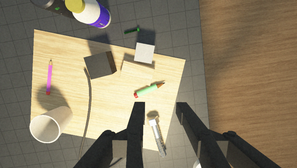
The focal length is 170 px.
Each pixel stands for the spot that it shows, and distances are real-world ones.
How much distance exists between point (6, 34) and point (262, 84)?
5.038 feet

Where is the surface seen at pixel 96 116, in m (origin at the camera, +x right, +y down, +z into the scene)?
(-0.156, 0.095, 0.499)

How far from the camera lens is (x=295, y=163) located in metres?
1.450

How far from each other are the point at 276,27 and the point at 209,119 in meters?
0.829

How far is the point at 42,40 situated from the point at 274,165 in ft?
1.751

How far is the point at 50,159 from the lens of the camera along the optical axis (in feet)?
1.767

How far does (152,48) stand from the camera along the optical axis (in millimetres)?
407

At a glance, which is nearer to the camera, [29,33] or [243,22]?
[29,33]

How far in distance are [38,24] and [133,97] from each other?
31.9 cm

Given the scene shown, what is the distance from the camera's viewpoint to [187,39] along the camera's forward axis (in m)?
0.446

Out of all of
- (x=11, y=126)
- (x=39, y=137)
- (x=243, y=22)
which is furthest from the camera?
(x=243, y=22)

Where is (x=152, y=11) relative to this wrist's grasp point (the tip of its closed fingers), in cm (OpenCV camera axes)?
(0.0, -21.0, 27.3)

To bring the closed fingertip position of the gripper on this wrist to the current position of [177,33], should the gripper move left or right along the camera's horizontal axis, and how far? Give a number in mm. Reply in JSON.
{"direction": "right", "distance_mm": 65}

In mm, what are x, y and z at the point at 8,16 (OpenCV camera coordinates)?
(-371, -178, 444)

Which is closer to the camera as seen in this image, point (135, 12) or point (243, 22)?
point (135, 12)

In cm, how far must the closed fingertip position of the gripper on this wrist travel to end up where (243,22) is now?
132.9

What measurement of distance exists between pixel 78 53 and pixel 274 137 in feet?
5.411

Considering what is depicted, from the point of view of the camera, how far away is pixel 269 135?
55.04 inches

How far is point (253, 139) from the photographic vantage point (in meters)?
1.409

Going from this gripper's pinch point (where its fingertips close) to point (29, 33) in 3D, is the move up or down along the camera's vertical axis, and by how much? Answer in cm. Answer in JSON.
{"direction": "up", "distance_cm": 15.9}

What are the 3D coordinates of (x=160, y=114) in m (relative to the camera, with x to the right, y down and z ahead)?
(0.034, 0.090, 0.493)

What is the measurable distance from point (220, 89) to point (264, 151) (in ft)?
2.264

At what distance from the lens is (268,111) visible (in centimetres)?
135.1

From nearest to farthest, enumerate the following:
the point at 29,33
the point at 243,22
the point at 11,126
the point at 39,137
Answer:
the point at 39,137 → the point at 29,33 → the point at 11,126 → the point at 243,22

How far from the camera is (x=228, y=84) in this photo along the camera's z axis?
131.0 centimetres

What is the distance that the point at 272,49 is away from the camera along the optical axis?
4.083 feet
